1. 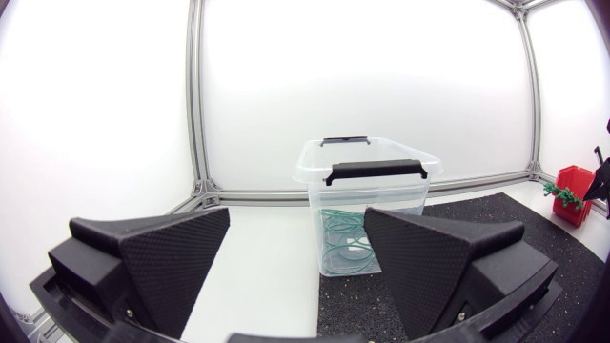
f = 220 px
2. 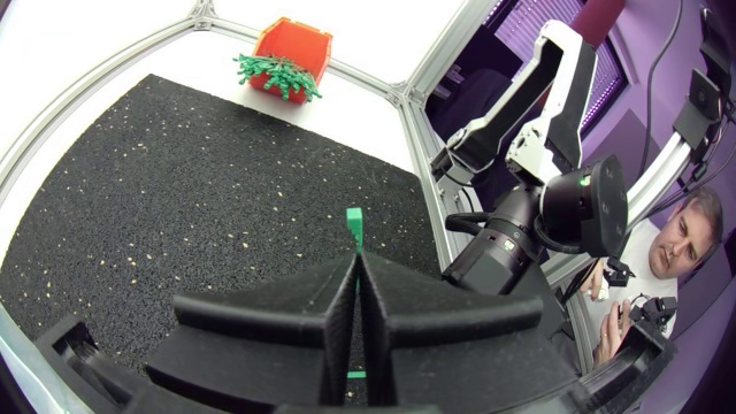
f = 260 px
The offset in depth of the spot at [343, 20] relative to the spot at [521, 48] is -149 cm.
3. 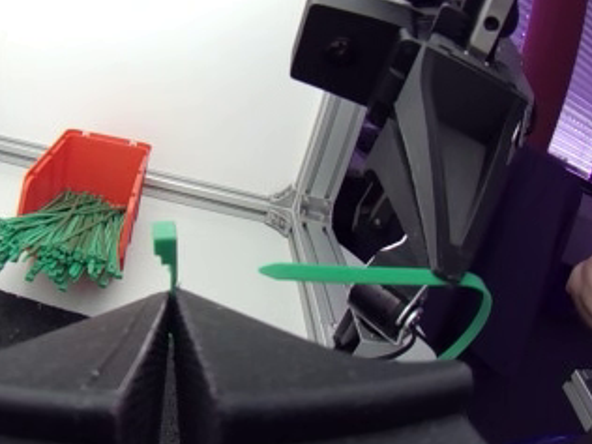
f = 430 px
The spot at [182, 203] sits 77 cm from the camera.
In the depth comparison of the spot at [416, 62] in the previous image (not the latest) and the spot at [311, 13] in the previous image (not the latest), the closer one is the spot at [311, 13] in the previous image (not the latest).
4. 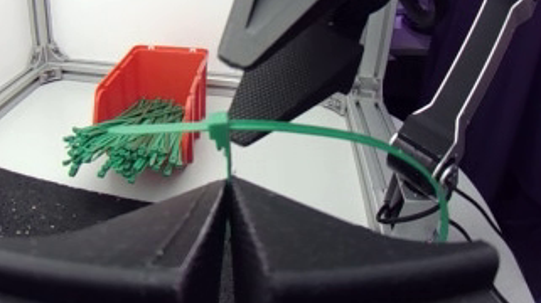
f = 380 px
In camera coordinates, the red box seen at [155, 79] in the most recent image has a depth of 69 cm.
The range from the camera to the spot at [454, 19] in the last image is 84 cm.
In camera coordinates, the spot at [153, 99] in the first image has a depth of 44 cm.
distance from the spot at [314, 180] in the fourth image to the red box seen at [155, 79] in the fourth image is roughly 35 cm
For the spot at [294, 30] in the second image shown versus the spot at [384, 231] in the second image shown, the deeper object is the spot at [294, 30] in the second image shown.
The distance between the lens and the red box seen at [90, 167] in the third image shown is 62 cm.
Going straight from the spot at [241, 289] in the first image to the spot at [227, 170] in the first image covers 44 cm.
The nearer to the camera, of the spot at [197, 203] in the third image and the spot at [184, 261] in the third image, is the spot at [184, 261] in the third image.
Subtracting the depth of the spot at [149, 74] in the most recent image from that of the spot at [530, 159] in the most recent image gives 21 cm.
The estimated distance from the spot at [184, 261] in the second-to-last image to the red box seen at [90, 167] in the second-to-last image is 22 cm.
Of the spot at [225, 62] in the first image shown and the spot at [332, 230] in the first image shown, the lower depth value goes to the spot at [332, 230] in the first image shown.
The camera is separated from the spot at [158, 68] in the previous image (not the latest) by 68 cm.
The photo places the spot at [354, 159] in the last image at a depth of 64 cm.
